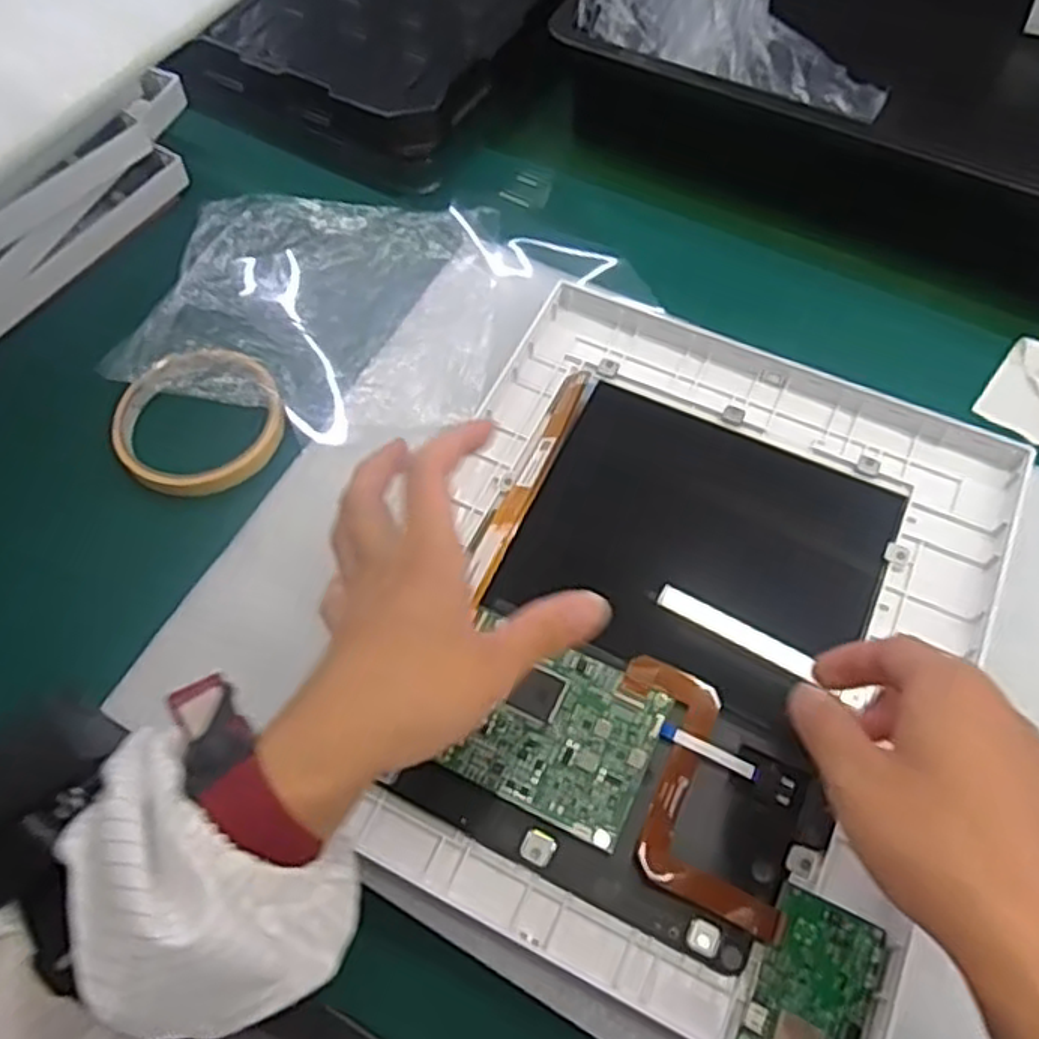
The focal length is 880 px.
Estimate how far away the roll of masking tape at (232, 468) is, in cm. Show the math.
Edges: (110, 422), (287, 422)
Actual size ≈ 9.5 cm
Size in pixels = 287 - 110 = 177 px
Depth = focal length × actual size / size in pixels = 880 × 9.5 / 177 = 47.2 cm
